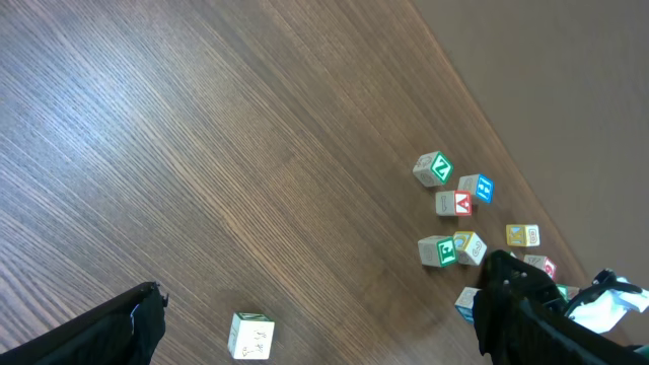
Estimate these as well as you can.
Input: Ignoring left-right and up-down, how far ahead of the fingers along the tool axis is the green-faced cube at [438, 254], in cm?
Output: It's 22.6 cm.
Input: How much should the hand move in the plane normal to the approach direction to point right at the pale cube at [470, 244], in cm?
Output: Move 17.4 cm to the right and 16.6 cm down.
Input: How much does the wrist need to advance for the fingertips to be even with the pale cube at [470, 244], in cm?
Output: 25.0 cm from the fingertips.
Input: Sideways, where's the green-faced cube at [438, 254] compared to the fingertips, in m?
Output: Estimate: 0.128 m to the right.
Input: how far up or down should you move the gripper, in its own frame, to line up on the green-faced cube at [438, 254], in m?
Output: Move the gripper 0.163 m down.
